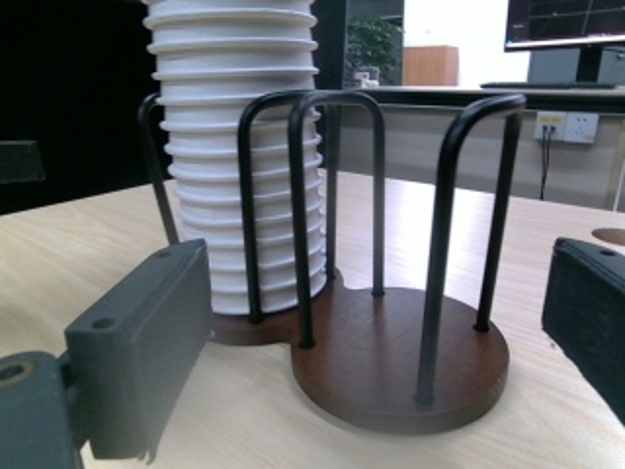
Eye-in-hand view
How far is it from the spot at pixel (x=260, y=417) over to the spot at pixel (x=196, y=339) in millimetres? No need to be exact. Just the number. 109
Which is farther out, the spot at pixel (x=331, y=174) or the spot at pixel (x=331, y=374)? spot at pixel (x=331, y=174)
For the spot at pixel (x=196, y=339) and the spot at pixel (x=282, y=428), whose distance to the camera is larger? spot at pixel (x=282, y=428)
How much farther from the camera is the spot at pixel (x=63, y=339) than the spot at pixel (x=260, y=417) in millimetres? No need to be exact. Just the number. 65
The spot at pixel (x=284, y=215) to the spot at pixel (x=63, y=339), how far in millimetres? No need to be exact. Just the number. 145
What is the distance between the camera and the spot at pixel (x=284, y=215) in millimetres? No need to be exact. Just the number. 223
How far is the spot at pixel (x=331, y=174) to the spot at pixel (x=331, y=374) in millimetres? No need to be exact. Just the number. 121
